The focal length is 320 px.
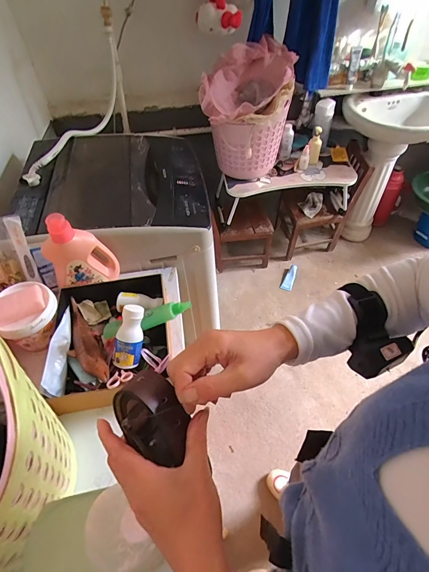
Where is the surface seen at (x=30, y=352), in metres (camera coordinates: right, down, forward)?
(-0.409, 0.148, 0.706)

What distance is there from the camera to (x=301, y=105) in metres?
1.494

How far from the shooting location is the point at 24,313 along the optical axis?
0.646 meters

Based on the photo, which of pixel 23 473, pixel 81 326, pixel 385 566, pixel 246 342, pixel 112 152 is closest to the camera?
pixel 385 566

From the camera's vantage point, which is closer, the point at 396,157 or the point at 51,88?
the point at 51,88

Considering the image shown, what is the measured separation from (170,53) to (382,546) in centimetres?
158.3

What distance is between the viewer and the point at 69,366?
26.08 inches

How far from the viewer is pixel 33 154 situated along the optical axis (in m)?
0.978

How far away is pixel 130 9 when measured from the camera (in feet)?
3.933

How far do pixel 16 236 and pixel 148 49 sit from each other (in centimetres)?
103.2

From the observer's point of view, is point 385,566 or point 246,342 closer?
point 385,566

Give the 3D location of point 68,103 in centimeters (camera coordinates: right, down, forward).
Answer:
(-64.9, -81.3, 141.5)

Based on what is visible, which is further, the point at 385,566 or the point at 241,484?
the point at 241,484

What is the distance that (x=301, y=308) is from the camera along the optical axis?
1.708 meters

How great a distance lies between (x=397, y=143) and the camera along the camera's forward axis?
1410mm

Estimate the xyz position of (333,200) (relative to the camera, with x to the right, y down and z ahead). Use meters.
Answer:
(0.653, -0.469, 1.752)

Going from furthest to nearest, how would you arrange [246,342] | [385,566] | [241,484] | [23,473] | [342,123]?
[342,123] → [241,484] → [23,473] → [246,342] → [385,566]

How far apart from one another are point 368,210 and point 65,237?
1641 mm

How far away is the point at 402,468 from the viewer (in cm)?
20.4

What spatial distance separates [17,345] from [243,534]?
99.4 centimetres

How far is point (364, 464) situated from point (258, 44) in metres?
1.504

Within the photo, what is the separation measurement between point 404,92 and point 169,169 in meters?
1.143

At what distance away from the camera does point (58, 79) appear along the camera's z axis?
1345 mm
